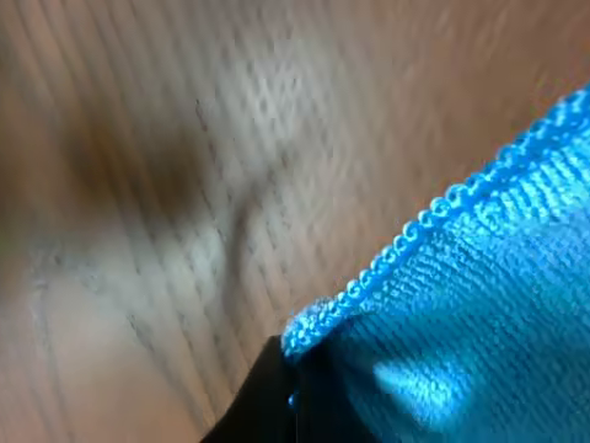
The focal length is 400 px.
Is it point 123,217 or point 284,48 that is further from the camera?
point 123,217

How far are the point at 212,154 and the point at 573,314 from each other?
9.0 cm

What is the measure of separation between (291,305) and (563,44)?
83mm

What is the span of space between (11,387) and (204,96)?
0.519 feet

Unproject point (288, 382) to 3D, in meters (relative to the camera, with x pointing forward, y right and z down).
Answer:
(0.072, -0.001, 0.029)

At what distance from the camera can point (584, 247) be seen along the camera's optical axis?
0.244ft

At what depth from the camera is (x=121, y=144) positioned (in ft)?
0.39

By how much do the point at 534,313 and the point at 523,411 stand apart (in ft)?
0.08

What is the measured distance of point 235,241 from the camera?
11.1 cm

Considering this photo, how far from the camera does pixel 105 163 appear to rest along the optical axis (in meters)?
0.12

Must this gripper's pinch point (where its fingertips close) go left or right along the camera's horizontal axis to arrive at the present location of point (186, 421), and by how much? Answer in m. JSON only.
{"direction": "left", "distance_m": 0.036}

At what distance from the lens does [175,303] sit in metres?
0.12

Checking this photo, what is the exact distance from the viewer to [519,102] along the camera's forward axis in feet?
0.26

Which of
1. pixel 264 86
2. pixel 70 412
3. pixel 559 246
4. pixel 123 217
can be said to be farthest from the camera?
pixel 70 412

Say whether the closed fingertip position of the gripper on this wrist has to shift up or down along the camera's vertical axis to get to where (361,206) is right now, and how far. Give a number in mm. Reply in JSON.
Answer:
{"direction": "up", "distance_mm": 38}

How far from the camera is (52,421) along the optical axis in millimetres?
164

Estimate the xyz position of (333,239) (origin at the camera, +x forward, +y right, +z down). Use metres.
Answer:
(0.100, 0.010, 0.004)

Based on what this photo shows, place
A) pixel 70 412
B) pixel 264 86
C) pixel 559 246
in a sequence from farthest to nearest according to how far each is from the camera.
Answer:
pixel 70 412 > pixel 264 86 > pixel 559 246

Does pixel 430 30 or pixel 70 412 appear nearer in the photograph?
pixel 430 30

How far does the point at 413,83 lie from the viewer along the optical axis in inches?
3.36

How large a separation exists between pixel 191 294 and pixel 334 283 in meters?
0.05

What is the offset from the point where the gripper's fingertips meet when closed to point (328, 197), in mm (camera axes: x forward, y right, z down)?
(3, 10, -40)

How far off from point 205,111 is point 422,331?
0.08m

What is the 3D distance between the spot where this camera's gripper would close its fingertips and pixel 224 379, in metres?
0.04

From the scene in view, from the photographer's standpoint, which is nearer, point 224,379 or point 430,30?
point 430,30

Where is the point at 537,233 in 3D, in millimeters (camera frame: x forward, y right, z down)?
(76, 46, 2)

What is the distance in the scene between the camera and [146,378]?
0.14 m
